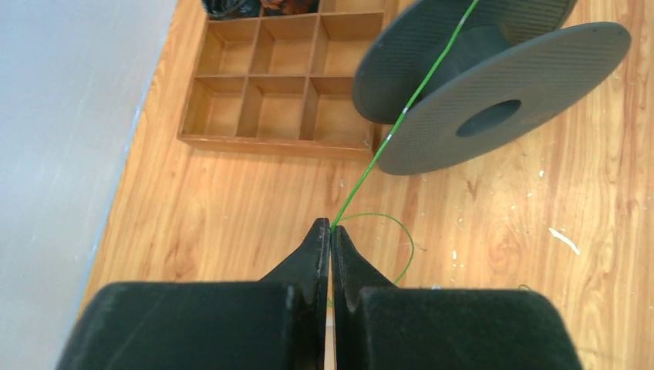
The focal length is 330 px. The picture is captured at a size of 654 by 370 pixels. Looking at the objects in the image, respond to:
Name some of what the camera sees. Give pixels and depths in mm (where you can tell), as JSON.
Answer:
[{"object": "black spool", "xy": [493, 77], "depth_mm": 205}, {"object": "thin green cable", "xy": [385, 142]}]

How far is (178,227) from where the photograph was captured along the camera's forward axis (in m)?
0.462

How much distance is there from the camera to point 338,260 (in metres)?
0.099

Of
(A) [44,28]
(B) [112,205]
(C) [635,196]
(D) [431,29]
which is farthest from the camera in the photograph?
(B) [112,205]

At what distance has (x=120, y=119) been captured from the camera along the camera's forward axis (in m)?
0.501

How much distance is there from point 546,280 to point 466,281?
0.246 feet

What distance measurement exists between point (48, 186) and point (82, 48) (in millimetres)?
185

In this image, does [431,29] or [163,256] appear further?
[163,256]

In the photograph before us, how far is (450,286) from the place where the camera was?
0.352 meters

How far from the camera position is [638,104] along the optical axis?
339 millimetres

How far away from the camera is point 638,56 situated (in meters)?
0.349

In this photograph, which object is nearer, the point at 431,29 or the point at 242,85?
the point at 431,29

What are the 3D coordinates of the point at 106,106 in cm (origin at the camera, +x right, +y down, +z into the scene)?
(-32.8, -11.9, 47.8)

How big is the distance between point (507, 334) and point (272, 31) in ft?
1.637

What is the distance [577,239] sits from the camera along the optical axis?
32.9 centimetres

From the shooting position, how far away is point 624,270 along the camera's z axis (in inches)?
12.33

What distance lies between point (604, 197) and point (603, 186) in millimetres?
12

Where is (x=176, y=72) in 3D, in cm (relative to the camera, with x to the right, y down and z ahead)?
(-24.9, -18.5, 52.6)
